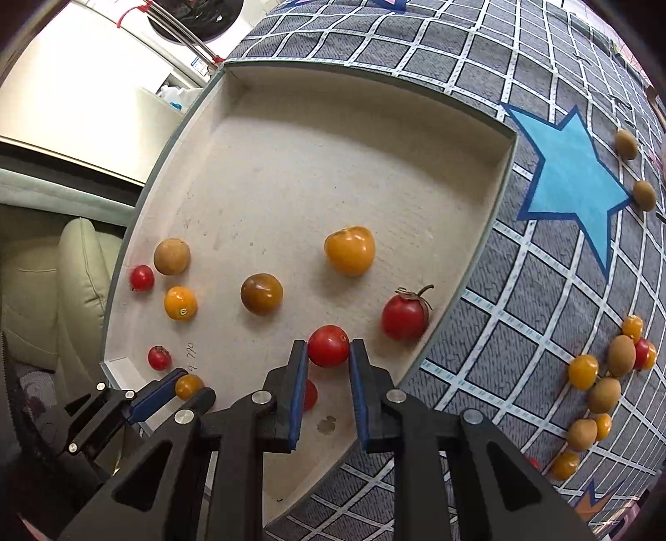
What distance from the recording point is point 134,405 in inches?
4.61

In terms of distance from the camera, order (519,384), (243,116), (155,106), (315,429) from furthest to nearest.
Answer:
(155,106), (243,116), (315,429), (519,384)

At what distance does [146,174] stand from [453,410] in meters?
0.91

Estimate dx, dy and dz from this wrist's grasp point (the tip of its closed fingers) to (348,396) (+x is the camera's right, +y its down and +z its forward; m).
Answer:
(0.011, 0.027, 0.006)

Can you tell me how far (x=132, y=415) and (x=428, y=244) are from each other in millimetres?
208

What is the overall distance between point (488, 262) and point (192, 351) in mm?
201

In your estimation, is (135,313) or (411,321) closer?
(411,321)

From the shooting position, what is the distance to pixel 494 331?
0.12 m

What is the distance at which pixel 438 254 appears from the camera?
124 mm

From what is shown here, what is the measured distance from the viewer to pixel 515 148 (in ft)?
0.27

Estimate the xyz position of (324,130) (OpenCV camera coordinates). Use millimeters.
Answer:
(-1, -99, 144)

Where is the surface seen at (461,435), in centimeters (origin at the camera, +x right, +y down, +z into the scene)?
(4.1, 4.6, 5.9)

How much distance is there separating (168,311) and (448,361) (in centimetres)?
17.6

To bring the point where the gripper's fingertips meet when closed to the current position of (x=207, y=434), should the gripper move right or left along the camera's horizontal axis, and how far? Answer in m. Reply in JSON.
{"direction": "left", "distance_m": 0.038}

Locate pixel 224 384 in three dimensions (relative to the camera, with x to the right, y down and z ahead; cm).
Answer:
(-7.1, 7.0, 15.8)

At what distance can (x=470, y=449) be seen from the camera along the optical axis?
0.05 meters

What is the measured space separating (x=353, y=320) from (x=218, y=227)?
0.361 ft

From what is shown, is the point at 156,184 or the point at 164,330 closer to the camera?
the point at 156,184

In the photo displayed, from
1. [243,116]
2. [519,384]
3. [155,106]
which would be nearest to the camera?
[519,384]

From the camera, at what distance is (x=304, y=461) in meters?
0.14

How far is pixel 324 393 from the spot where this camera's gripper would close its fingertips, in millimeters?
29

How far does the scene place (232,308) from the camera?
0.16m

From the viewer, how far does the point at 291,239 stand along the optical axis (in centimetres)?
14.7

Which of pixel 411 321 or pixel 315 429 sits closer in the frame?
pixel 411 321

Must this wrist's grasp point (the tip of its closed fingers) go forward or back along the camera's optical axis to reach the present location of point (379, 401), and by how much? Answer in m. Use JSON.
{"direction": "back", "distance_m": 0.052}

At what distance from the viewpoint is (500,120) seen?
11.3 centimetres

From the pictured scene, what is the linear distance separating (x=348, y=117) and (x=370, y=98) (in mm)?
21
